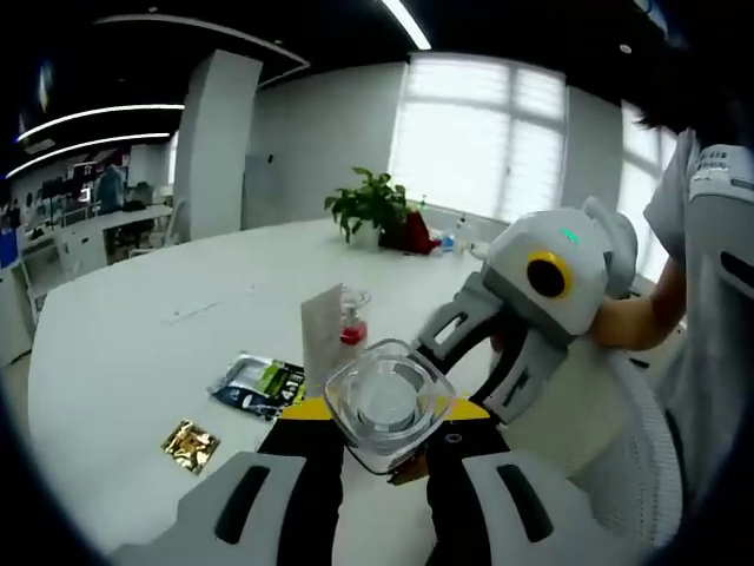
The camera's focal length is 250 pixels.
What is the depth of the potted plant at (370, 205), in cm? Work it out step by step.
True size: about 28.9 cm
Edge pixels: (345, 235), (389, 185)
Size in pixels = sqrt((389 - 345)^2 + (235 - 185)^2) = 67 px
Depth = focal length * true size / size in pixels = 250 * 28.9 / 67 = 107.8 cm
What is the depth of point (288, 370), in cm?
35.4
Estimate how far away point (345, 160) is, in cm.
254.8
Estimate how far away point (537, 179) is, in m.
1.912
